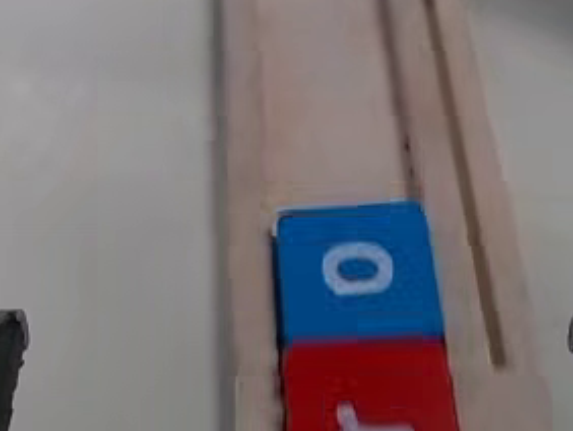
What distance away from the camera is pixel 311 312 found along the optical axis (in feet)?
0.516

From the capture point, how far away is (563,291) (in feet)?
0.541

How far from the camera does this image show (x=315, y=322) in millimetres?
156

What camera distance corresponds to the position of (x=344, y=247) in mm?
166

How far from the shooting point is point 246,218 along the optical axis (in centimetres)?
17.6

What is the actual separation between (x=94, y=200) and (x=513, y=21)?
0.367 feet

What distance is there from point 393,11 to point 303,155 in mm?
51

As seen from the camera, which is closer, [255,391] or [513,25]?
[255,391]

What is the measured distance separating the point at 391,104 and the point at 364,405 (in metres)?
0.077

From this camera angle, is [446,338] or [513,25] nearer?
[446,338]

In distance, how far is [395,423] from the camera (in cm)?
14.5

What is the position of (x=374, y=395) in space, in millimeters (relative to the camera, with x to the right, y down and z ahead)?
(16, 33, 148)

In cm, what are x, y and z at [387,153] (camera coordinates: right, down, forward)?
(2.2, -1.4, 18.5)

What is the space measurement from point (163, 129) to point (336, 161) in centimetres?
4.2

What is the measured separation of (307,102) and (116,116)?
0.045 m

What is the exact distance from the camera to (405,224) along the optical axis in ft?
0.551

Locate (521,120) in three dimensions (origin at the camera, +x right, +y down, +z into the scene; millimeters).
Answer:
(53, -21, 189)

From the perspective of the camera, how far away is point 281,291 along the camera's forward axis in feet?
0.529

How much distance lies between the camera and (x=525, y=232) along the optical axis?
0.172 m

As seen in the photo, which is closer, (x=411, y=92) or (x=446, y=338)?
(x=446, y=338)

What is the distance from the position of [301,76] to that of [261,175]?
31 mm
